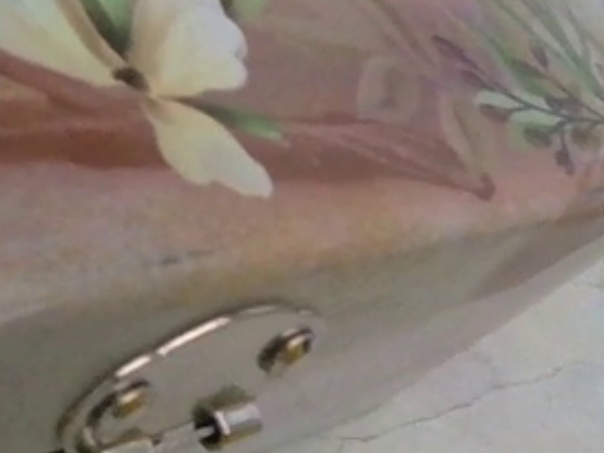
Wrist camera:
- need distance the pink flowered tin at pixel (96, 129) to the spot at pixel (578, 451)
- It comes to 19.4 centimeters.
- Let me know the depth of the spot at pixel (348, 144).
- The depth is 7.5 centimeters.
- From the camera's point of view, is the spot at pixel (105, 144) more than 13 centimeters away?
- No.
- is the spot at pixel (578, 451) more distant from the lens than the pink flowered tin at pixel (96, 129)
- Yes.
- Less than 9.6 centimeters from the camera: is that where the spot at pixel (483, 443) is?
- No.
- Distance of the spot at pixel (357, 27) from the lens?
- The spot at pixel (357, 27) sits about 8.7 centimeters away.
